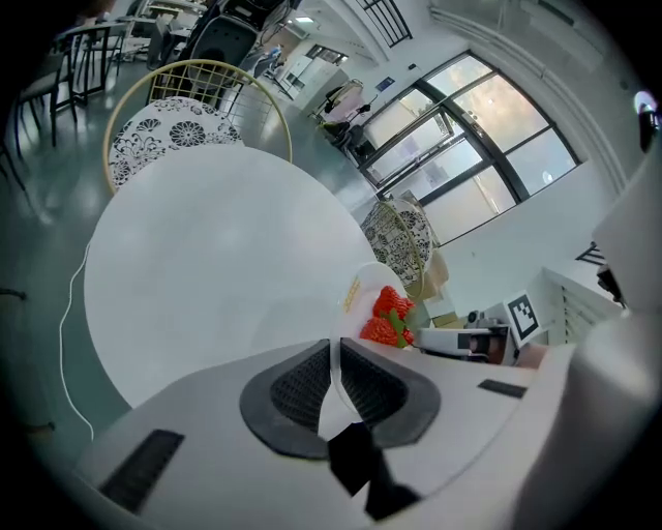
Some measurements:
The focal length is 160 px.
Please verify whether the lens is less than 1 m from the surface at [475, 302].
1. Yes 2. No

2

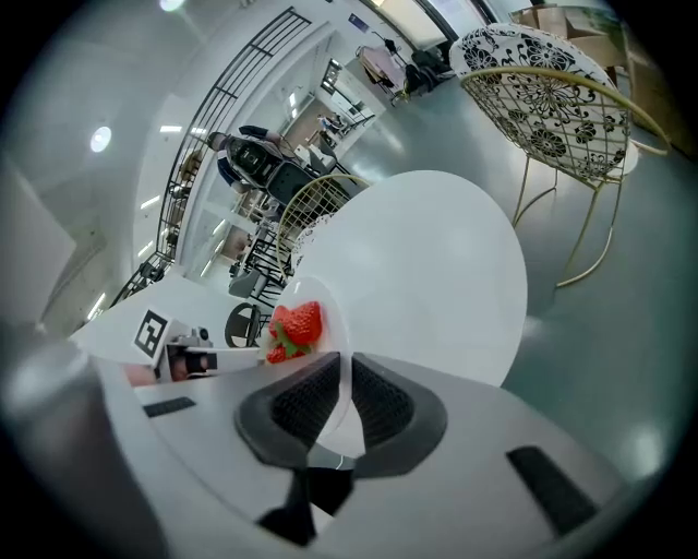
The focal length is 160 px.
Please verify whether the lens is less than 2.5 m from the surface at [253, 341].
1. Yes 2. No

1

